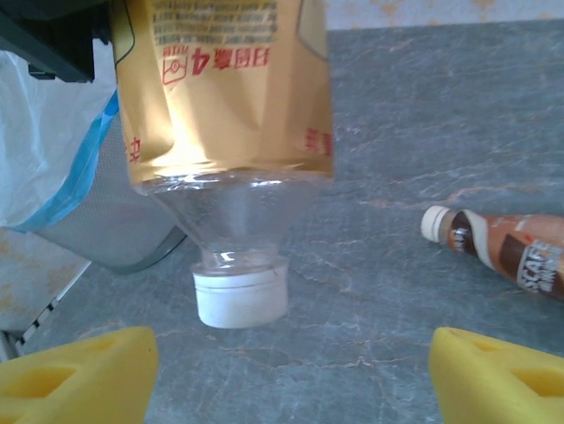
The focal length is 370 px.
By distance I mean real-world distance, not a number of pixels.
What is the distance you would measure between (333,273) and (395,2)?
43.5cm

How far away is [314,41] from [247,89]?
2.5cm

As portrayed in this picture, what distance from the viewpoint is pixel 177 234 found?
1.632ft

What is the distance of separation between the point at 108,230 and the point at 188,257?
0.10m

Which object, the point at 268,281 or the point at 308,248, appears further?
the point at 308,248

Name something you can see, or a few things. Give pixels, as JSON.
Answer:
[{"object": "clear bottle", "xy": [227, 89]}]

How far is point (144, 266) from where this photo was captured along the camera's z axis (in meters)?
0.50

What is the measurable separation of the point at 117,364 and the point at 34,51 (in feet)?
0.31

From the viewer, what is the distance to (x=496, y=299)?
0.942ft

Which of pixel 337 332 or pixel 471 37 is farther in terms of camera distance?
pixel 471 37

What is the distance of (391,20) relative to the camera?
1.868 feet

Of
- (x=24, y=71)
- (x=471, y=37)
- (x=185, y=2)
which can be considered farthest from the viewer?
(x=471, y=37)

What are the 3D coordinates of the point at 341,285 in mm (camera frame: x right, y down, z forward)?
(59, 72, 357)

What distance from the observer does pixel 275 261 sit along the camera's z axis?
115 millimetres

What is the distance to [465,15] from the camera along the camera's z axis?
1.613 ft

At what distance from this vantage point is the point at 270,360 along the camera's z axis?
13.67 inches

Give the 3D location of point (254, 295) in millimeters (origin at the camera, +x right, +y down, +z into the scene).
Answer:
(-8, 25, 108)

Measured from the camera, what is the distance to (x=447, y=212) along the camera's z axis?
0.31 meters
